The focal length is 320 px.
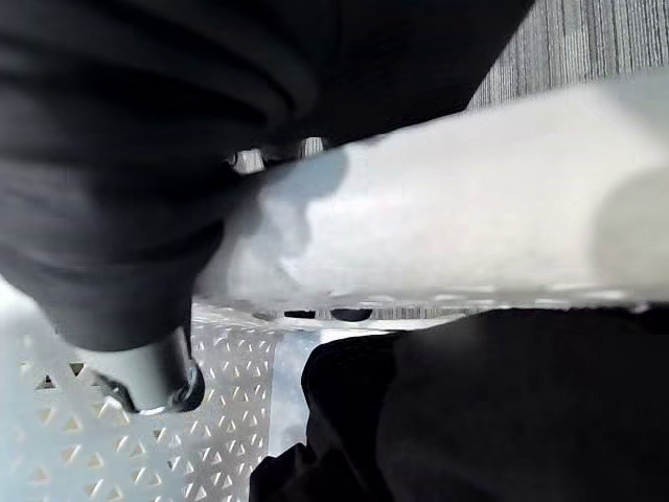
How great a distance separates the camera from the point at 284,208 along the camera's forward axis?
6.2 cm

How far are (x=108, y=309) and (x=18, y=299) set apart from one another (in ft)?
0.290

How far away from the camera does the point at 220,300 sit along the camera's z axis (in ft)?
0.257

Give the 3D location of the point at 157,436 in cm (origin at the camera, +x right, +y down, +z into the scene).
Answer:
(-9.1, 9.3, 16.9)

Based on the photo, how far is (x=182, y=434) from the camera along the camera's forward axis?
0.180 metres

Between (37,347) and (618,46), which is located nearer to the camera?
(37,347)

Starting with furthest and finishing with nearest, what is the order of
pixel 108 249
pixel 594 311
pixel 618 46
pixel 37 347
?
pixel 618 46, pixel 37 347, pixel 594 311, pixel 108 249

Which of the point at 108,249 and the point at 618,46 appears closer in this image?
the point at 108,249

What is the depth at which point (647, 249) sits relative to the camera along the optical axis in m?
0.041

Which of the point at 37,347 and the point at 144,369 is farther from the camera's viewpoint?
the point at 37,347

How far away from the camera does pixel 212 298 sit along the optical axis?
78 millimetres

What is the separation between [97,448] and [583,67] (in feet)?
2.417

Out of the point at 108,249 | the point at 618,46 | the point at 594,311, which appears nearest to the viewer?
the point at 108,249

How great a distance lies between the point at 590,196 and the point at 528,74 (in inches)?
26.78

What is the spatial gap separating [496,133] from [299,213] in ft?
0.114

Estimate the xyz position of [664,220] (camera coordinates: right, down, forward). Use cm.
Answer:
(4.3, -0.6, 3.9)

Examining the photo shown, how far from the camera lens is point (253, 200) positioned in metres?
0.064

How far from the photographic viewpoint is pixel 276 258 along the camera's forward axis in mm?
67

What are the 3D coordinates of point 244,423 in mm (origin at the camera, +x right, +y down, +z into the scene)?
(-56, 108, 213)

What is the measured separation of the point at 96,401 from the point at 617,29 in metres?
0.761

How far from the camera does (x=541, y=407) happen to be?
2.41 inches

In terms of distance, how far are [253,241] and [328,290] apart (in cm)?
1.9

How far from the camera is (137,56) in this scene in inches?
1.36
